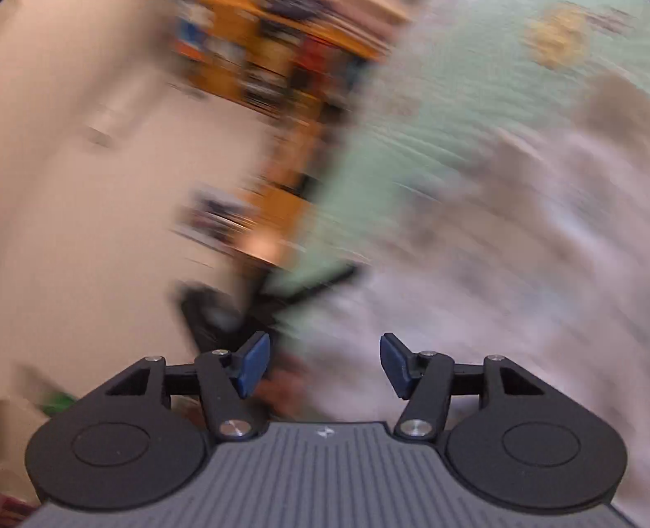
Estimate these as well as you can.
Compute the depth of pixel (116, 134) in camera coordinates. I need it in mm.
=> 1923 millimetres
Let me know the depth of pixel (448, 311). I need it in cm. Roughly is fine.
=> 20 centimetres
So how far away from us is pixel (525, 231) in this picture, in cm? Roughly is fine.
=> 15 centimetres
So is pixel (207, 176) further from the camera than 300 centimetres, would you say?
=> Nope
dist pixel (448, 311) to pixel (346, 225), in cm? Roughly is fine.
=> 38 centimetres
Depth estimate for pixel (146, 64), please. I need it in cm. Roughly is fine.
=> 203 centimetres
